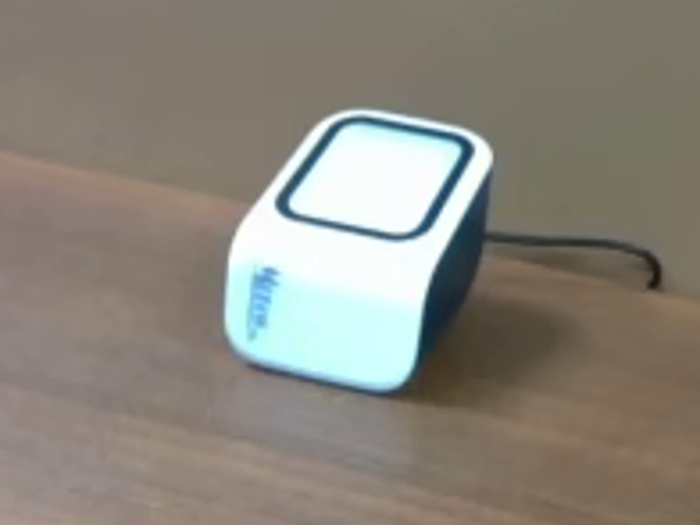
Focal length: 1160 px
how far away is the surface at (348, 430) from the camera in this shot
491 millimeters
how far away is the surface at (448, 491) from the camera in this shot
450 millimeters
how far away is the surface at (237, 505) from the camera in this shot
443 millimeters
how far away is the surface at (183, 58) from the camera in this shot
711 millimeters
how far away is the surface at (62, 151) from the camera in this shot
774 millimeters
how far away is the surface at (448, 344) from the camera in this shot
561 millimeters
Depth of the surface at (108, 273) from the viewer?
627 millimeters
